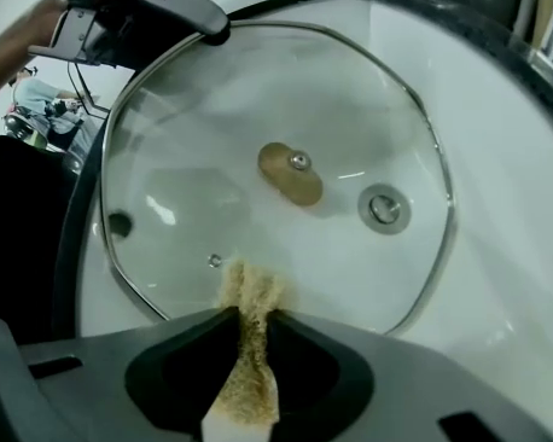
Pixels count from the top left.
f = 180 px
Measure the spot at <207, 105> to the lid at <226, 145>, straight line. No need to be exact.
64 mm

Is the spot at <207, 105> less than 400 mm away from where the picture was taken? Yes or no?
yes

I need to know if the drain at <382, 207> is closer than 100 mm to the camera. Yes or no?
no

Find the distance between the lid at <226, 145> and the camera. No need to be exact.
201 mm

depth from camera for the spot at <287, 64>
No need to be exact.
195 mm

Give the depth of the spot at <411, 301> relative to the camera. No need to be exact.
155 mm

Work out how far the spot at <236, 146> is from the drain at <382, 207>. No need to be exact.
178 mm

